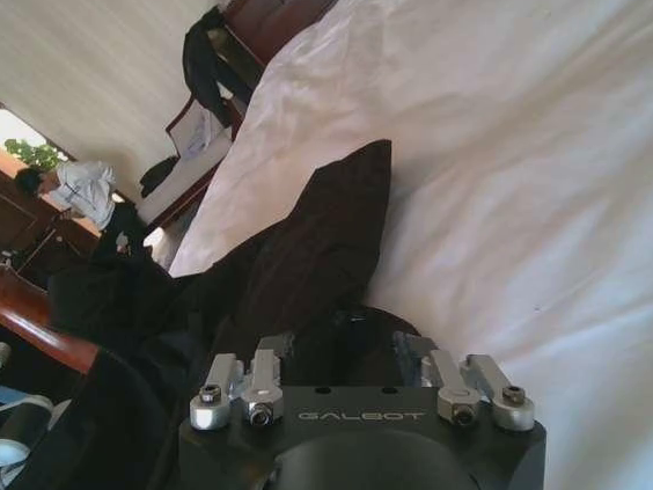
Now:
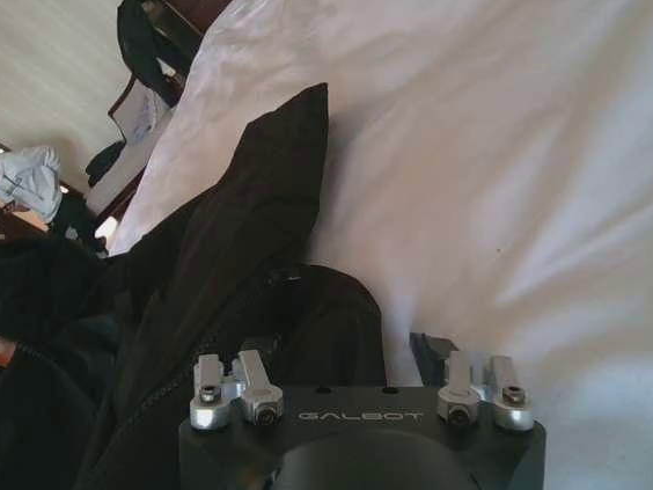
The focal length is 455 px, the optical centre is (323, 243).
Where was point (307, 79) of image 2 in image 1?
[369, 129]
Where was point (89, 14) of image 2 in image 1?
[158, 38]
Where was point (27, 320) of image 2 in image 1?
[116, 331]
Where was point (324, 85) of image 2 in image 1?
[388, 141]
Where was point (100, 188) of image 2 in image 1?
[151, 199]
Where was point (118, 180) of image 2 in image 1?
[169, 193]
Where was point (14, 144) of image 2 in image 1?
[78, 153]
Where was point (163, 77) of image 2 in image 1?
[221, 99]
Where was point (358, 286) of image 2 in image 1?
[412, 331]
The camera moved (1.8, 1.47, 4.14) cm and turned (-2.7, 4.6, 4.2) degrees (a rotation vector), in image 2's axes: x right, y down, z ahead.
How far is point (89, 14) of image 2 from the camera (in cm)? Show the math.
In image 1: (158, 38)
Lens distortion: small
Without the rotation = (158, 38) rotated by (2.7, -4.6, -4.2) degrees = (95, 19)
Parallax in x = 95 - 89 = 6 px, too small to triangulate
Depth by eye ≈ 321.4 cm
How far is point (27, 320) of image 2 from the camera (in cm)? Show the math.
In image 1: (116, 331)
Lens distortion: small
Without the rotation = (116, 331) rotated by (2.7, -4.6, -4.2) degrees = (79, 329)
Parallax in x = 79 - 27 = 52 px
Pixels from centre = 79 - 323 = -244 px
Depth = (focal length · move right - pixels from centre · move ahead) / parallax = (455 · 1.8 - (-244) · 4.14) / 52 = (819 - (-1010.16)) / 52 = 1829.16 / 52 = 35.2 cm
